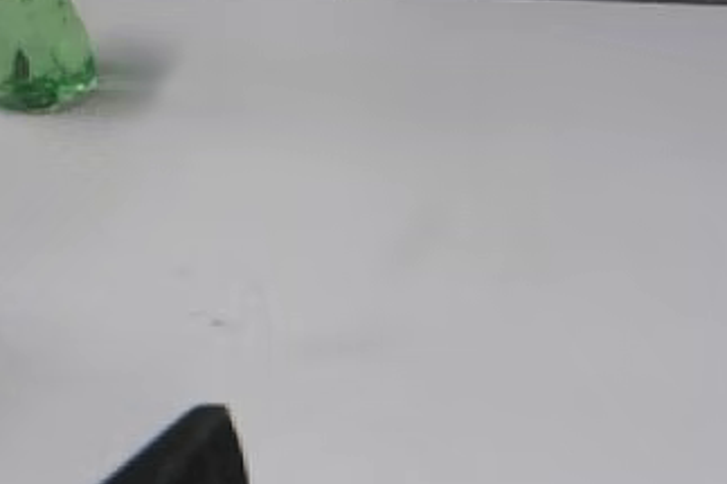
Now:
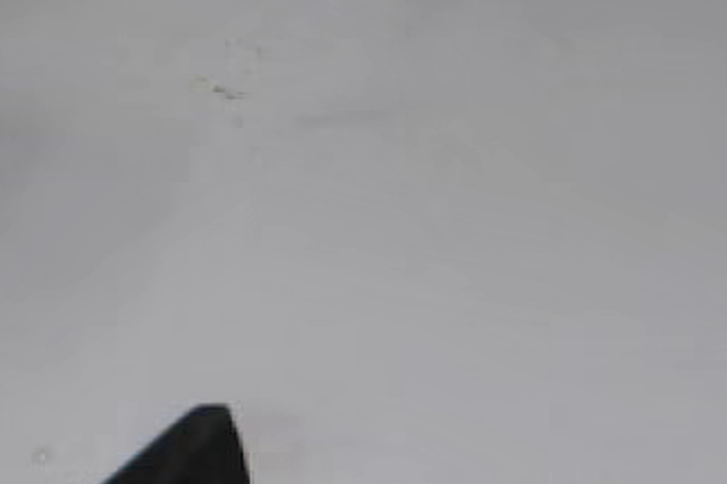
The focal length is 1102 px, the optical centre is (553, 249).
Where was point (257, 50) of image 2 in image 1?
[253, 284]
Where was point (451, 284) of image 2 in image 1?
out of view
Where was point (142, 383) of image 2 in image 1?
out of view
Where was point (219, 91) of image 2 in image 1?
[215, 323]
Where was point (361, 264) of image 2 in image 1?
out of view
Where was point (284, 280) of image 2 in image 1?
out of view
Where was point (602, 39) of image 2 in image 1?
[577, 270]
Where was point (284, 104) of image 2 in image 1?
[277, 335]
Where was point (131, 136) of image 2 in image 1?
[129, 368]
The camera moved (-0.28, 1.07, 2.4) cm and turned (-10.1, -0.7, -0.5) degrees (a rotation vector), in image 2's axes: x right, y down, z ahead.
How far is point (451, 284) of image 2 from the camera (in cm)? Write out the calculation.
Same point in image 1: out of view, so can't triangulate
Estimated depth ≈ 38.7 cm
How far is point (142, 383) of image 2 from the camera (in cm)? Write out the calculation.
Same point in image 1: out of view, so can't triangulate
Estimated depth ≈ 35.9 cm
